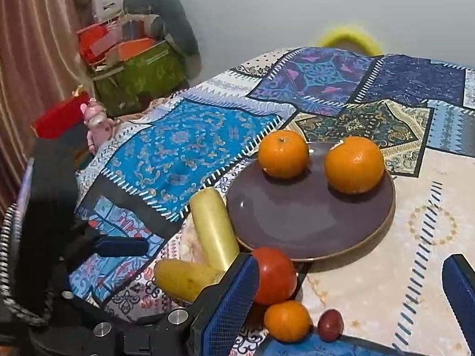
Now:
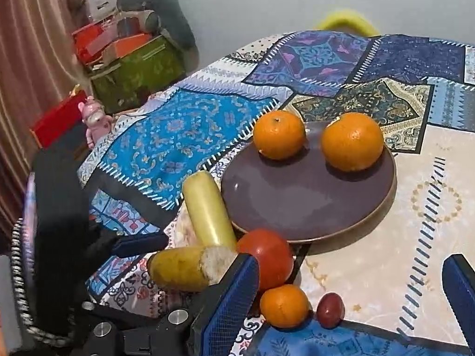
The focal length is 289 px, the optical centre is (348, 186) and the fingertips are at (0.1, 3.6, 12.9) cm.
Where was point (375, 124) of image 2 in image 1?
[376, 147]
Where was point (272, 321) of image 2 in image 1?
[275, 335]
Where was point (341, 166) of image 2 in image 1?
[343, 188]
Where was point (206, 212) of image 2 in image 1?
[213, 227]
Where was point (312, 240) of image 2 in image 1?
[314, 259]
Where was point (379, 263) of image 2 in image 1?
[377, 283]
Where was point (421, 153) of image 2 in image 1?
[420, 177]
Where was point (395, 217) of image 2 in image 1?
[393, 239]
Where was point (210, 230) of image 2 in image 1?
[216, 246]
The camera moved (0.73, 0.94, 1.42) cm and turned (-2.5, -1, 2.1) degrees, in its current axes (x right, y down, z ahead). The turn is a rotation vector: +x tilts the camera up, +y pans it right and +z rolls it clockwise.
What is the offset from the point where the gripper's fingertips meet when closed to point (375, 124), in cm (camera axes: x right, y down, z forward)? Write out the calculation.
In image 1: (376, 147)
Lens distortion: small
With the camera's turn undone = (376, 147) rotated by (2.5, 1, -2.1) degrees = (380, 133)
Disparity in y = 133 − 124 = 9 px, too small to triangulate
Estimated depth ≈ 29.9 cm
Right of the camera ≈ 2.8 cm
Down from the camera ≈ -6.6 cm
From the fingertips = (right, down, depth) − fingertips = (2.8, -6.6, 29.9) − (0.1, 3.6, 12.9) = (2.7, -10.2, 17.0) cm
Would the fingertips close on that exact spot? no
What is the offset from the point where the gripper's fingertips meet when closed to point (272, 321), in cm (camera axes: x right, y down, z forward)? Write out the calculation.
In image 1: (275, 335)
Lens distortion: large, but it has little effect on this depth
With the camera's turn undone = (275, 335) rotated by (2.5, 1, -2.1) degrees = (287, 321)
Disparity in x = 287 − 272 = 15 px
Pixels from centre = 287 − 348 = -61 px
Depth = (focal length × move right − pixels from centre × move ahead) / disparity = (289 × 0.73 − (-61) × 1.42) / 15 = (210.97 − (-86.62)) / 15 = 297.59 / 15 = 19.8 cm
Right of the camera ≈ -5.9 cm
Down from the camera ≈ 10.3 cm
From the fingertips = (right, down, depth) − fingertips = (-5.9, 10.3, 19.8) − (0.1, 3.6, 12.9) = (-6.0, 6.7, 6.9) cm
Would the fingertips close on that exact spot? no
